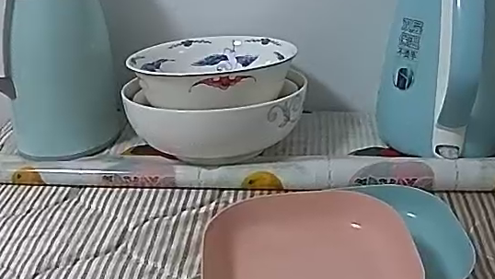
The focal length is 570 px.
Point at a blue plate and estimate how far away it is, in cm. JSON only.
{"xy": [432, 233], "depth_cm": 47.5}
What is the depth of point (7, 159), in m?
0.575
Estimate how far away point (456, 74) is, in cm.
47.8
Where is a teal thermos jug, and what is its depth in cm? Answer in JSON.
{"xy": [55, 46], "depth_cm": 53.8}
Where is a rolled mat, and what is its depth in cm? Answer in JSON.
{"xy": [253, 178], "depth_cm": 53.8}
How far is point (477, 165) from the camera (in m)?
0.536
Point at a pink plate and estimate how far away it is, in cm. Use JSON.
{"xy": [310, 272], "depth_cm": 39.8}
